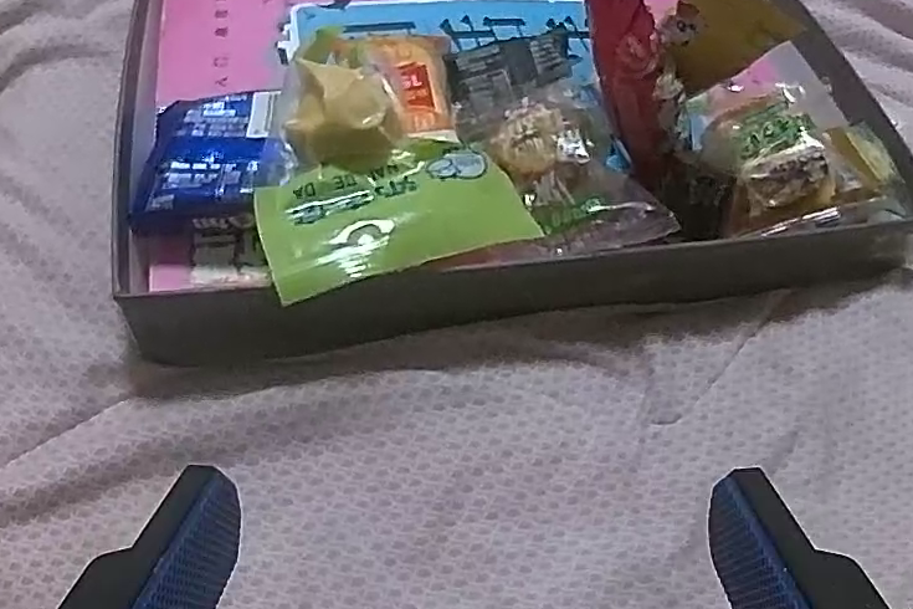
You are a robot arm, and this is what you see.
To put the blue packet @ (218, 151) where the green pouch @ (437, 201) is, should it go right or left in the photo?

right

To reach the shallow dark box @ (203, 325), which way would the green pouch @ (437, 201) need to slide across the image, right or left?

left

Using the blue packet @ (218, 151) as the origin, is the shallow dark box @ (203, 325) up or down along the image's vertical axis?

down

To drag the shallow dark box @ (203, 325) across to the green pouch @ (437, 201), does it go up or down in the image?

up

